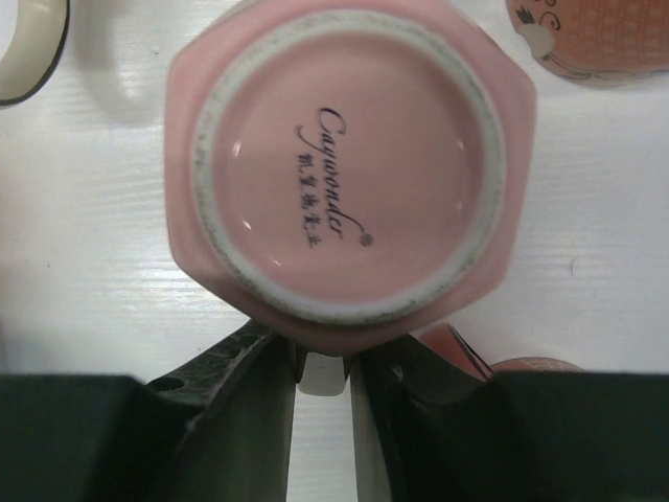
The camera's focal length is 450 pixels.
1. Going by depth from the camera, is point (531, 210) the nearer one relative to point (210, 182)? Return JSON.
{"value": false}
2. How far does point (358, 326) lie from the point of view of this shot? Report lengths in centimetres. Return JSON.
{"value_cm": 7.7}
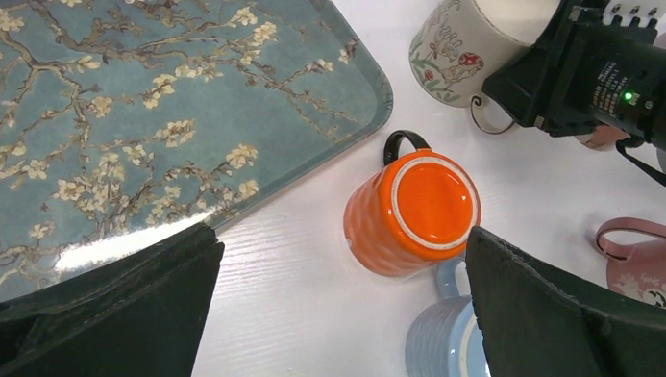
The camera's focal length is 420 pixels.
3. Going by depth from the camera, is point (355, 137) the nearer one relative to point (182, 331)? Return JSON.
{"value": false}
4. How far does point (597, 33) lie from the point of view of this shot? Report lengths in centimetres. Return JSON.
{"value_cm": 26.3}
